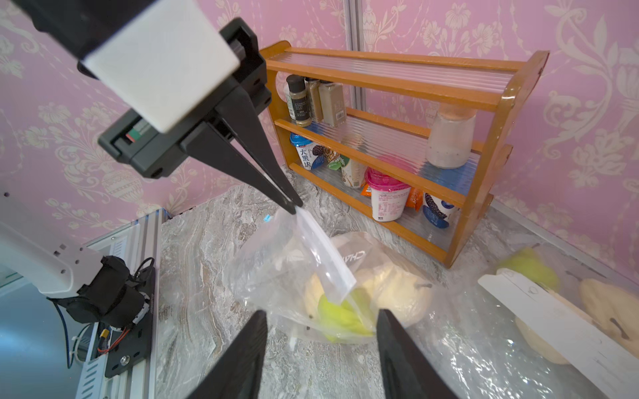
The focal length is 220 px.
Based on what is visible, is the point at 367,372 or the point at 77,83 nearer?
the point at 367,372

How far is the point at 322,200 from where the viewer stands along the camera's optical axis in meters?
0.59

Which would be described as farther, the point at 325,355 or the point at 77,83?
the point at 77,83

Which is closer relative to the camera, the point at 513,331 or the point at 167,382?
the point at 513,331

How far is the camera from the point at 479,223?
462mm

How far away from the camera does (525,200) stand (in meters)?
0.46

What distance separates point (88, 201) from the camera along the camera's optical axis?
59.4 centimetres

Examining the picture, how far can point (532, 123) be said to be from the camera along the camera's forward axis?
15.29 inches

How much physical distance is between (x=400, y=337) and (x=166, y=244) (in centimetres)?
66.4

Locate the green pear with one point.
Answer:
(340,318)

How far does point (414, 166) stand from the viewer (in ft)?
1.27

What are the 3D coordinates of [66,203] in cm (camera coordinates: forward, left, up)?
(57.4, 64.9, -1.9)

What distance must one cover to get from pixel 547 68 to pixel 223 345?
0.67m

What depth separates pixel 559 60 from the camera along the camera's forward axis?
0.33 metres

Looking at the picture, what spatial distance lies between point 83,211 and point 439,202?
0.87 m

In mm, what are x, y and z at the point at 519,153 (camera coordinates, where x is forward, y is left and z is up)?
(427, -381, 76)

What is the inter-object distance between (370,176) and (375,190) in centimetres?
2.7

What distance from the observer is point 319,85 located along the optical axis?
0.49 metres
